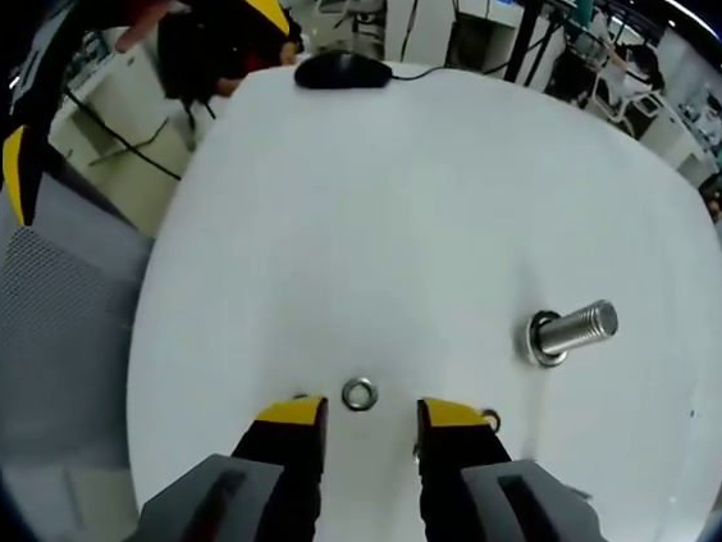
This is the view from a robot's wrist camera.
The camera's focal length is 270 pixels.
Prompt: distance from camera to the black mouse near <341, 69>? Answer in m. No need to be exact. Tell me briefly.
Response: It's roughly 0.23 meters from the lens.

Prompt: Q: distance between the black mouse near <341, 69> and the surface at <467, 87>? Answer in m. No need to be exact. Tell me briefly.
Response: Straight line: 0.15 meters.

Prompt: Estimate depth: the surface at <173, 468>. Answer in m. No need to be exact. Tell me briefly.
Response: 0.11 meters.

Prompt: What's the distance from my viewpoint to the surface at <467, 87>? Answer in m. No need to be exact. Tell me briefly.
Response: I'd estimate 0.25 meters.

